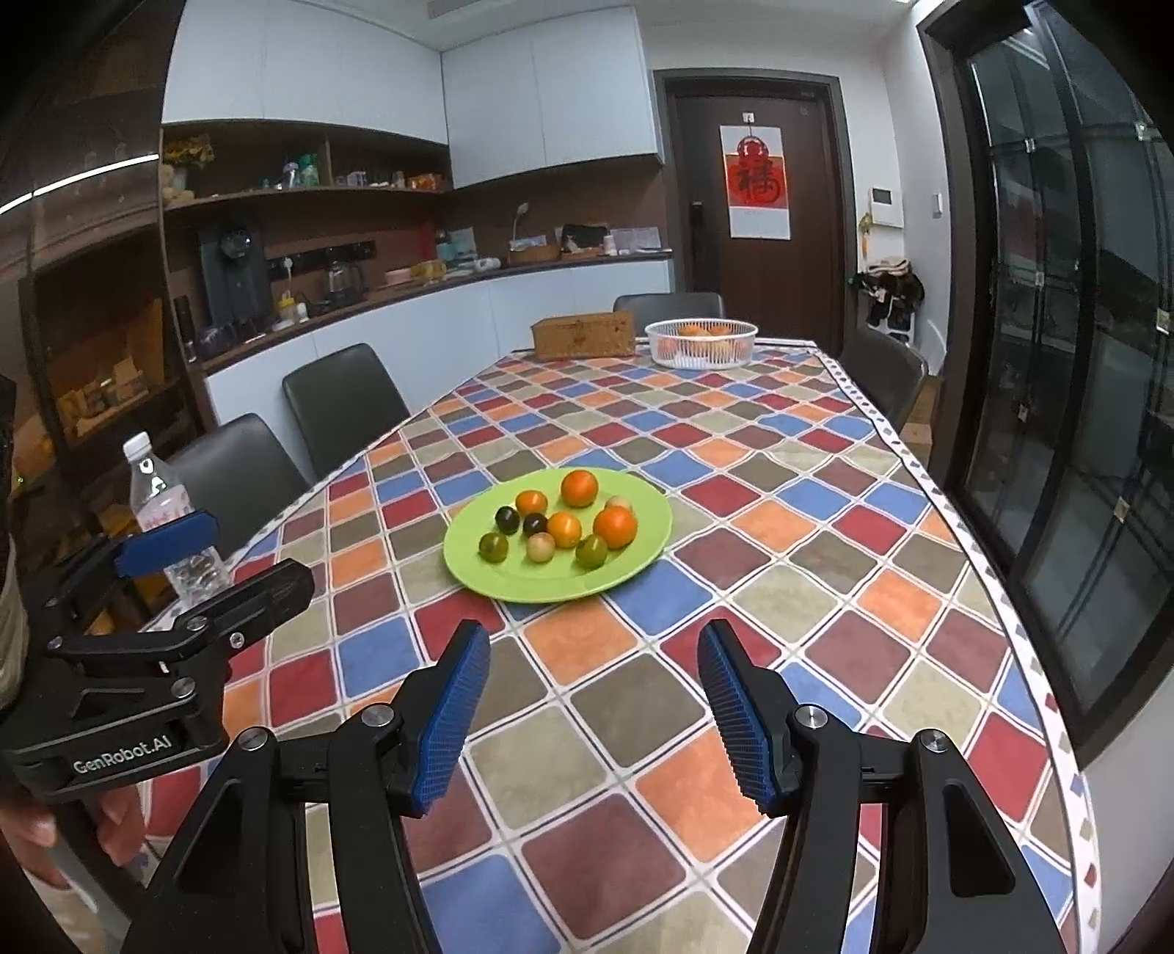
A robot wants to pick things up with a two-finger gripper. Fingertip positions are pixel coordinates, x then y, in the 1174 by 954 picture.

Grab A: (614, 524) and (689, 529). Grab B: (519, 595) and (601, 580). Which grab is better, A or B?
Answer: A

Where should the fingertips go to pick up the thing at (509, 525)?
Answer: [[516, 540], [586, 528]]

